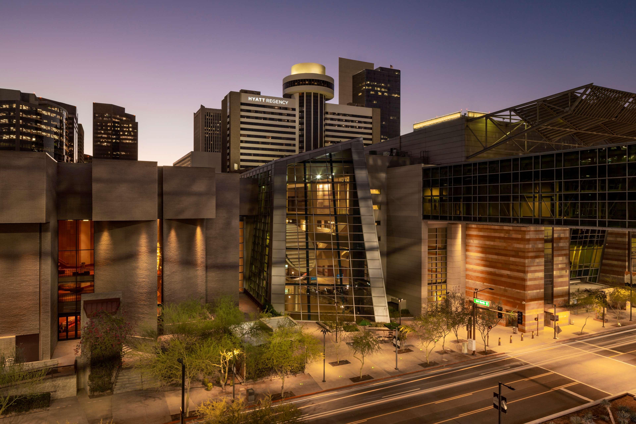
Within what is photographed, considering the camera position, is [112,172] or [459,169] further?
[459,169]

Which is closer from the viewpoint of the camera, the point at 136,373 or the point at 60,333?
the point at 136,373

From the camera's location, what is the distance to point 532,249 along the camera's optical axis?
47.8 metres

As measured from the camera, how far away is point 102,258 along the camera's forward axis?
39.9 meters

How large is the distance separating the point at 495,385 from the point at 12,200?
45.0 m

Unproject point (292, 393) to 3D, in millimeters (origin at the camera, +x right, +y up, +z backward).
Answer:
(-2109, -14748, -31078)

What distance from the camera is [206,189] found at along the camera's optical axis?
145ft

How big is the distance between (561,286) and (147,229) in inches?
2090

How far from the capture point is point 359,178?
5400 centimetres

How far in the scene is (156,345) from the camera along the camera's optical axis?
31234 mm

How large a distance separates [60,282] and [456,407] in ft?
133

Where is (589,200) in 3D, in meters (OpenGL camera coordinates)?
(26.74, 1.09, -37.66)

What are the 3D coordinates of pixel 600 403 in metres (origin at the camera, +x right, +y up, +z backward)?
(20.94, -14.18, -28.30)

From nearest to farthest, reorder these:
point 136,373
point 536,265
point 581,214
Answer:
point 136,373 → point 581,214 → point 536,265

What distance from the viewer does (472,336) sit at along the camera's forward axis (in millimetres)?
42281

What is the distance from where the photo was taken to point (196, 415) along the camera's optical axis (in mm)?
27391

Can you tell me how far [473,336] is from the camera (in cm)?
4125

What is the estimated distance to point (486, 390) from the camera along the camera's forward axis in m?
31.9

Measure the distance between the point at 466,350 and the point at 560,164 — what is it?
22.0 m

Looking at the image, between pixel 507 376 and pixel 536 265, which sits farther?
pixel 536 265

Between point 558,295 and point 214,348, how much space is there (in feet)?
152

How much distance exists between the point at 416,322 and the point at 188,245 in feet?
98.8

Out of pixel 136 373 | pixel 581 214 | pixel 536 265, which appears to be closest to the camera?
pixel 136 373
